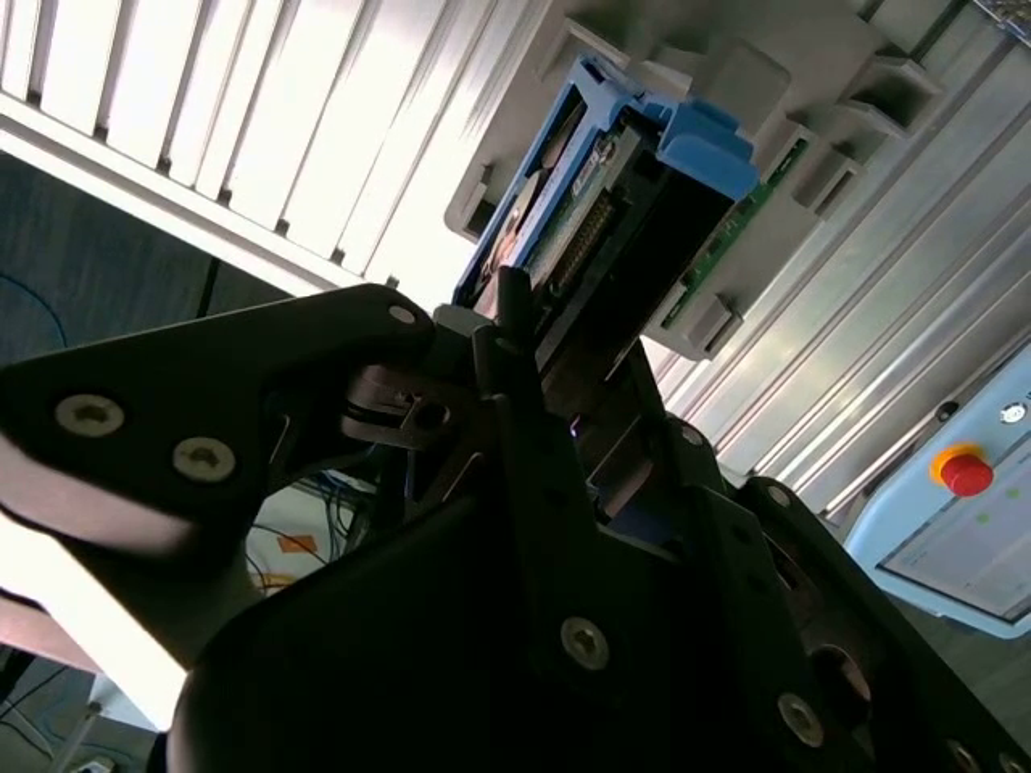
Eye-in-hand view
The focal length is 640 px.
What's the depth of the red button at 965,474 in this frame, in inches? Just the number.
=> 16.9
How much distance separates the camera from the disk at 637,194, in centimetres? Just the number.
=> 12.6
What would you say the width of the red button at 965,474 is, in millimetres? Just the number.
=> 35
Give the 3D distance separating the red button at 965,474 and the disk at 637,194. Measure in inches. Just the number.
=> 16.8
